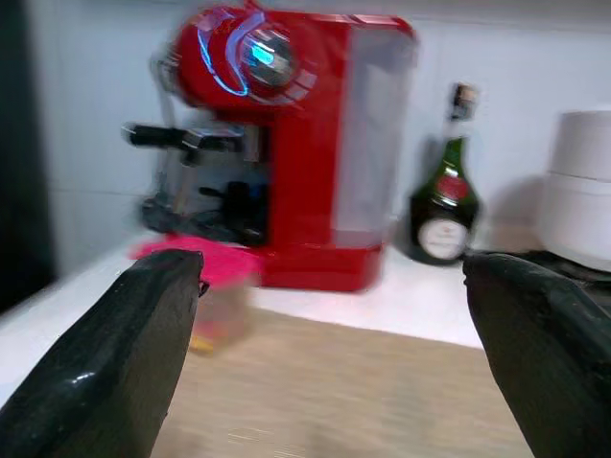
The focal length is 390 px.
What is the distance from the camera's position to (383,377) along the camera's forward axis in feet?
0.936

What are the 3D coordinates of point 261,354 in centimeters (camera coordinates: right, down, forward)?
(-3.4, 9.8, 30.0)

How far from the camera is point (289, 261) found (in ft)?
1.367

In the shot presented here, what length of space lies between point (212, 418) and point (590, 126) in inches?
18.37

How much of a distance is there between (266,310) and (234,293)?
0.098 meters

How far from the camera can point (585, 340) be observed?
0.199ft

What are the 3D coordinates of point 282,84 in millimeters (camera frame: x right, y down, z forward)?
(-22, -135, 359)

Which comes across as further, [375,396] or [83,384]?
[375,396]

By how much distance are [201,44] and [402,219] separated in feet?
1.321

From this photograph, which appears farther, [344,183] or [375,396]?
[344,183]

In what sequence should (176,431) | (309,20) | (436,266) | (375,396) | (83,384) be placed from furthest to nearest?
(436,266) → (309,20) → (375,396) → (176,431) → (83,384)

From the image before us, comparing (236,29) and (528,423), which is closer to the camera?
(528,423)

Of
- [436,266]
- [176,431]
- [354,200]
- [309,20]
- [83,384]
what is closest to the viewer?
[83,384]

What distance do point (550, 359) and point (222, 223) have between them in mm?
469

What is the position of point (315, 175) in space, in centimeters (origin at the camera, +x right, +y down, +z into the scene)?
(0.9, -5.4, 39.1)

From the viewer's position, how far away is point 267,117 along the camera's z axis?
38.6 centimetres

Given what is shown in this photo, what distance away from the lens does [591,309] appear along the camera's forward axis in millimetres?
65

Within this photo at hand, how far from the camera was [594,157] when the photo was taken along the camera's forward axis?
1.356 ft

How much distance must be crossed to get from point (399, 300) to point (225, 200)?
0.286 m

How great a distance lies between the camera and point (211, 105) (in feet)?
1.234

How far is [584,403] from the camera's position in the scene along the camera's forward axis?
0.060m

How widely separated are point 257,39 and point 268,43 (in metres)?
0.010

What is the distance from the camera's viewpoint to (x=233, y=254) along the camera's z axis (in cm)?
31.8
